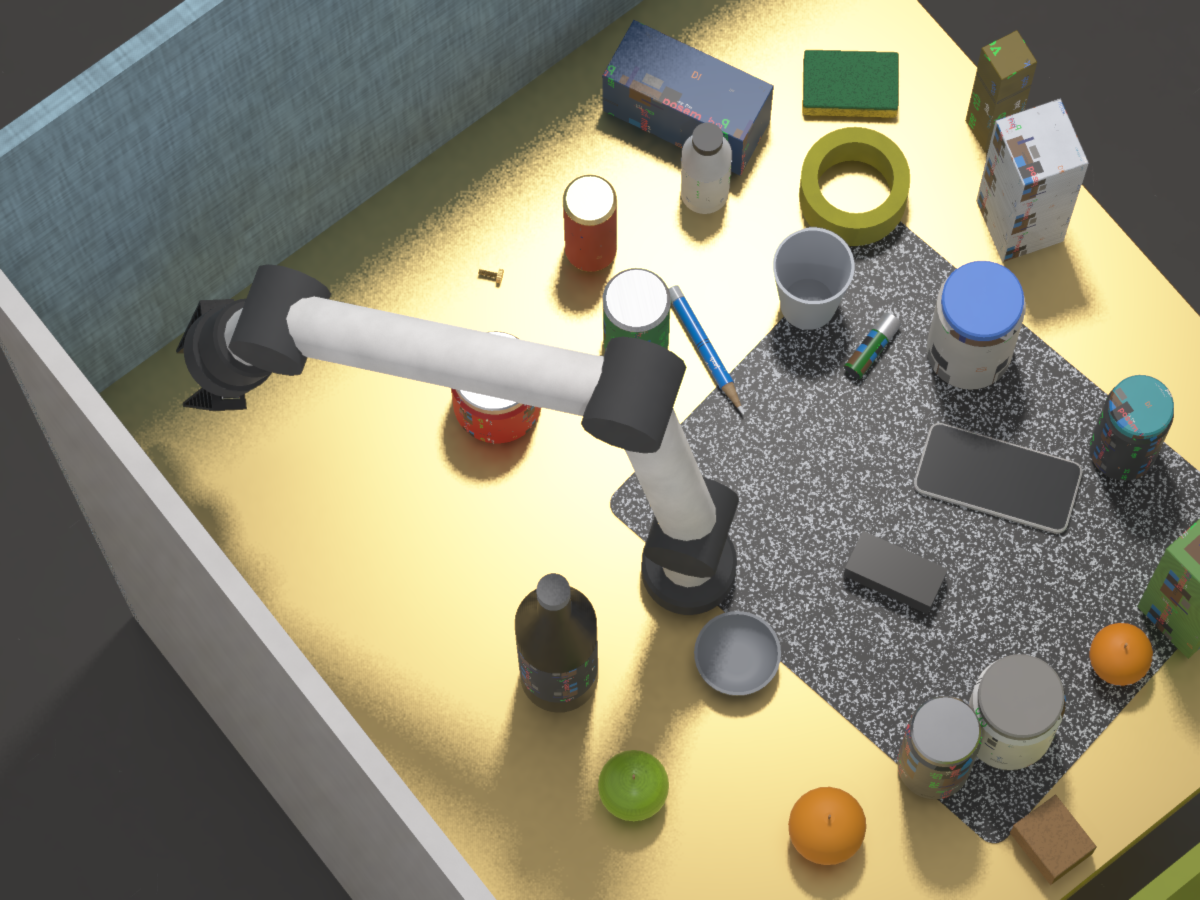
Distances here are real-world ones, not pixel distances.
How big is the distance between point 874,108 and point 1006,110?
14.4 centimetres

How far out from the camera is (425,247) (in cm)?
359.9

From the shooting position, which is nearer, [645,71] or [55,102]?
[55,102]

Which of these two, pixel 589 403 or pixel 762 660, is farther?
pixel 762 660

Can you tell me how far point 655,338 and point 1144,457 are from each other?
1.589 feet

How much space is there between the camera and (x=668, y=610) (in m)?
3.474

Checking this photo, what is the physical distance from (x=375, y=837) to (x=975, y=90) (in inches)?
37.58

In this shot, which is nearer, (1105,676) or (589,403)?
(589,403)

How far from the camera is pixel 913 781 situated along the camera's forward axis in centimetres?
338.0

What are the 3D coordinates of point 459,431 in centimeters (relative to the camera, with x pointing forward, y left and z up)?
(353.9, 13.9, 1.8)

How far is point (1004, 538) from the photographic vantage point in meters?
3.499

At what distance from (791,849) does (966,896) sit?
0.560 feet

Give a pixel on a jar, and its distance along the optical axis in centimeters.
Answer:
(1132, 427), 338.6 centimeters

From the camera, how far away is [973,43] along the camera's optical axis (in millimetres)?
4476

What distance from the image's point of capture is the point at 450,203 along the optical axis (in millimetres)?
3614

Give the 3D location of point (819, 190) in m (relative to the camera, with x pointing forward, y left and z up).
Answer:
(3.562, -0.218, 0.258)

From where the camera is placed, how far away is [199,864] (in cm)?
416.1

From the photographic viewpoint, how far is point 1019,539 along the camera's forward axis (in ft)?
11.478
